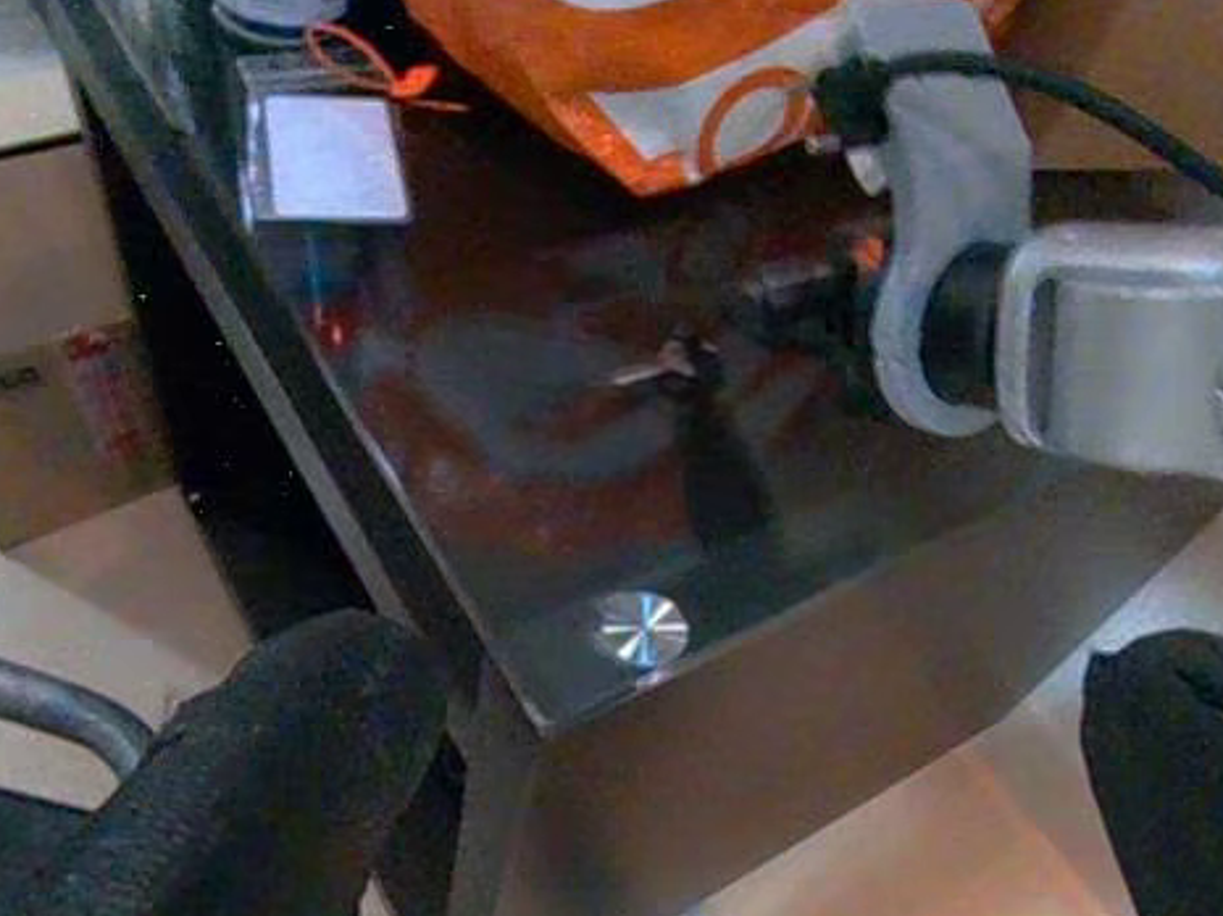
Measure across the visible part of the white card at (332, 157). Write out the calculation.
Actual size ≈ 5.1 cm
Opposite edges: (266, 157), (398, 157)
Size in the image = 398 − 266 = 132 px
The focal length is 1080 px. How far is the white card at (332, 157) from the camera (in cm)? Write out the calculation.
Distance from the camera = focal length × actual size ÷ size in the image = 1080 × 5.1 ÷ 132 = 41.7 cm
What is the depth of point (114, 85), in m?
0.495
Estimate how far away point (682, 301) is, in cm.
43.0
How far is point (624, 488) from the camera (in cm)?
37.3
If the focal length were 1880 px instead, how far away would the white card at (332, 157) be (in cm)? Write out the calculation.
Distance from the camera = focal length × actual size ÷ size in the image = 1880 × 5.1 ÷ 132 = 72.6 cm
